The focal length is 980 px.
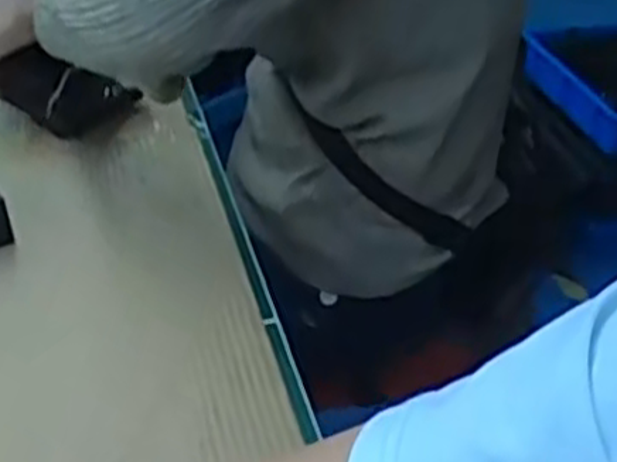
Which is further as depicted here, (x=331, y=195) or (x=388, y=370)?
(x=388, y=370)

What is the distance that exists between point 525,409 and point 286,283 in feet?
2.114

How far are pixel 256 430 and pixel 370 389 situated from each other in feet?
1.641

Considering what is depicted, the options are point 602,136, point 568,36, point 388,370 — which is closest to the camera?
point 388,370

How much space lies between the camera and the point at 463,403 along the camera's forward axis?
0.311 m

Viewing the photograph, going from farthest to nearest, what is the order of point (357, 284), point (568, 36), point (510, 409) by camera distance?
point (568, 36) → point (357, 284) → point (510, 409)

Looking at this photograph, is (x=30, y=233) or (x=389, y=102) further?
(x=389, y=102)

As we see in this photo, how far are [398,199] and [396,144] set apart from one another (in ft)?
0.193

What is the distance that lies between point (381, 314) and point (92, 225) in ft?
1.070

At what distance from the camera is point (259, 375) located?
1.912ft

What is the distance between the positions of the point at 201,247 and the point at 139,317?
82 mm

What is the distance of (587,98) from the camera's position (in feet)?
5.721

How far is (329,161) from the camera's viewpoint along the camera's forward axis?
0.876 metres

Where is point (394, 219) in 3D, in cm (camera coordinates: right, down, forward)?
(7.8, -1.0, 89.3)

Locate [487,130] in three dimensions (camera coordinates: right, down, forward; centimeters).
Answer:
(18.0, -10.1, 97.9)

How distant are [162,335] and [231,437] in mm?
105

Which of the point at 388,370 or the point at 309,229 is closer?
the point at 309,229

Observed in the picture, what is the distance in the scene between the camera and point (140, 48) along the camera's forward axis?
0.596 metres

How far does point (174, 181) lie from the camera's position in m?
0.781

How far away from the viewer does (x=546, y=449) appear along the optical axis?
27.3 centimetres

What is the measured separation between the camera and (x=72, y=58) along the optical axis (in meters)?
0.700

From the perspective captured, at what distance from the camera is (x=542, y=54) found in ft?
6.245

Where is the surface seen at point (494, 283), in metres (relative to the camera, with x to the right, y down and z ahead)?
(0.202, 0.057, 1.051)
